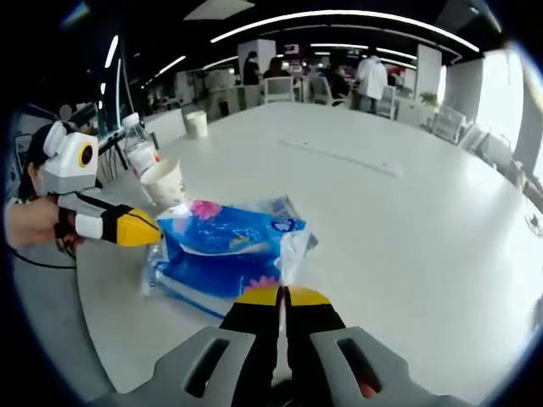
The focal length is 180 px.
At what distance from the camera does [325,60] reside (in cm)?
232.4

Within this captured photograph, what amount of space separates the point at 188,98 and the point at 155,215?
4957 mm

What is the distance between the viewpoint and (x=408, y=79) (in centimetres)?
293.1

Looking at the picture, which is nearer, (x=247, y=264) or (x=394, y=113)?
(x=247, y=264)

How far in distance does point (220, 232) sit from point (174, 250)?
0.163 feet

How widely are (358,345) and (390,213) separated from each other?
0.244 m

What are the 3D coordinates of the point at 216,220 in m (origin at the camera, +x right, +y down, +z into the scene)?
(-0.060, 0.014, 0.165)

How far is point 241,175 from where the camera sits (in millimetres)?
340

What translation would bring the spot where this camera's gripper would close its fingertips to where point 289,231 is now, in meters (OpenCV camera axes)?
(-0.002, -0.034, 0.031)

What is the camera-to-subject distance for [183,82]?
11.028 ft

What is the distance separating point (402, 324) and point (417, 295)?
41mm

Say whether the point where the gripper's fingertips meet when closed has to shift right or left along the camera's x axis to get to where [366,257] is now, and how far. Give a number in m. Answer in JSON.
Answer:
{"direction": "right", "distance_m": 0.091}

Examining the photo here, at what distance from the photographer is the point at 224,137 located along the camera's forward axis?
1.716 feet

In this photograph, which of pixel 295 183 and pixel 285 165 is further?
pixel 285 165

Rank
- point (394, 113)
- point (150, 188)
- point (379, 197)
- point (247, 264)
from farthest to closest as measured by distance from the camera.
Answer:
point (394, 113) → point (379, 197) → point (150, 188) → point (247, 264)

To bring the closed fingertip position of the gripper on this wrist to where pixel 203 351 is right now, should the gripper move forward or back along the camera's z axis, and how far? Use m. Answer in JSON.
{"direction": "back", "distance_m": 0.083}

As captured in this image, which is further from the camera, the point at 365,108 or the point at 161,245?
the point at 365,108

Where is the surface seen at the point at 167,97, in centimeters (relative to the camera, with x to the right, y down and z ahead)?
(-280.0, -275.2, 323.0)

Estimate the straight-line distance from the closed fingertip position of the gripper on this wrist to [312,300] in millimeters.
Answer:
44

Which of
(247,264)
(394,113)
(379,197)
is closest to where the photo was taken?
(247,264)

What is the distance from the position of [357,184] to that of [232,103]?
4080 millimetres

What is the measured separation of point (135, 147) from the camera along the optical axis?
21.3 cm

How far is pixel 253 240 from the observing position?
0.486ft

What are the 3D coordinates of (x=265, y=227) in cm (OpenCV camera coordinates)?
(-1.3, 1.9, 16.0)

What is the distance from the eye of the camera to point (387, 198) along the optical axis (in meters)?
0.263

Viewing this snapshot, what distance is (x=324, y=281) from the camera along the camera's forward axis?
0.174 meters

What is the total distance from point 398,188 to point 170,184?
0.381 metres
